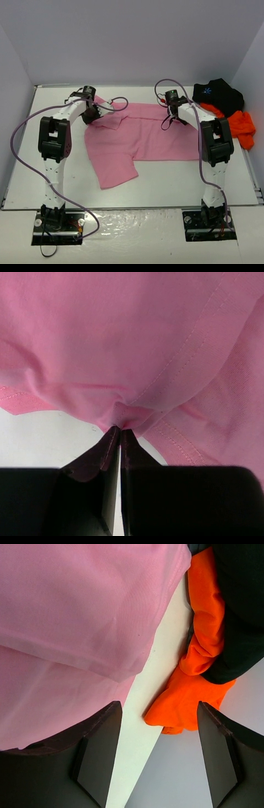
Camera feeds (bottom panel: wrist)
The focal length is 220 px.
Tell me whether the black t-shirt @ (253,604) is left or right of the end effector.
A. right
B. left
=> A
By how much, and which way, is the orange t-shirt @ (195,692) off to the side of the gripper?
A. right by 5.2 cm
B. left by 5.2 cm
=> A
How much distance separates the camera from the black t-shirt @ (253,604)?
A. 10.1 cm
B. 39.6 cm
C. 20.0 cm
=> C
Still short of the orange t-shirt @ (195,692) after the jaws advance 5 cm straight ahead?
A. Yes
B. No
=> A
